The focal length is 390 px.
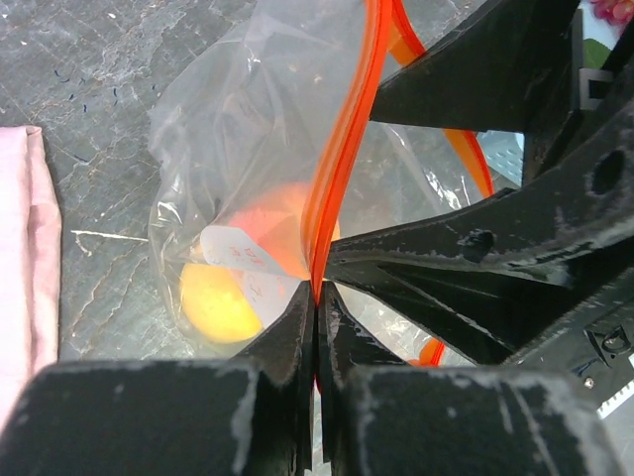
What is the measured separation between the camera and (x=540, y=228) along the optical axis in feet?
0.25

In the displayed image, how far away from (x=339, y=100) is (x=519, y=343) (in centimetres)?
29.8

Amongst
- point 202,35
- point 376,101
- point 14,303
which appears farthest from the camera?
point 202,35

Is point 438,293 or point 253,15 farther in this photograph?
point 253,15

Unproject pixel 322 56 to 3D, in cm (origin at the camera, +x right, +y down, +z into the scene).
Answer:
(-0.1, -16.8, 35.8)

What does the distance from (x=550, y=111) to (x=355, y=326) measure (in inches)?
4.49

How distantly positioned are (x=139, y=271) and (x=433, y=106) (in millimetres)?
274

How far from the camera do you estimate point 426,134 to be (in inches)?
15.35

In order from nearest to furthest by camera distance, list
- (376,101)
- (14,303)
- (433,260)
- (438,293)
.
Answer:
(433,260)
(438,293)
(376,101)
(14,303)

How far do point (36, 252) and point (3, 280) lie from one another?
2.9cm

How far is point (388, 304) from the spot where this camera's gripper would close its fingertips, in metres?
0.03

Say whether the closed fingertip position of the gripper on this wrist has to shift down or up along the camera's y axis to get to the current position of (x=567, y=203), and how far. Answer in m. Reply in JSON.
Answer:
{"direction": "up", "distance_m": 0.025}

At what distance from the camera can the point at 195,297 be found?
0.33 m

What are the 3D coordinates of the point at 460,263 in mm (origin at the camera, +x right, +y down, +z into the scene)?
(34, 6, 96)

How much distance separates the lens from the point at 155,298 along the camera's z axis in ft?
1.10

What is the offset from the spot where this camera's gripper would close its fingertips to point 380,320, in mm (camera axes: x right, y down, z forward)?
(59, 63, 231)

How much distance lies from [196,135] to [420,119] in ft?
0.73

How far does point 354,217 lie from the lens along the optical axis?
0.37 m

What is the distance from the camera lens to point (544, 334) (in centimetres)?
9.9

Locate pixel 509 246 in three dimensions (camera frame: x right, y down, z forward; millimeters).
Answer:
(40, 2, 83)

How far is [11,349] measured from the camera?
29.1 centimetres

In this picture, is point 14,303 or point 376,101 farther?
point 14,303

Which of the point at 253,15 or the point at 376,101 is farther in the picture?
the point at 253,15

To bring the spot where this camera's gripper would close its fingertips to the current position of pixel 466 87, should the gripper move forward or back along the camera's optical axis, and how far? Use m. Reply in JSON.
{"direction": "forward", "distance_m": 0.019}

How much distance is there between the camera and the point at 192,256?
0.34 metres

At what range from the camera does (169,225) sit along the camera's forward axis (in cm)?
33.6

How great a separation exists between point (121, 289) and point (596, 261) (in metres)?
0.34
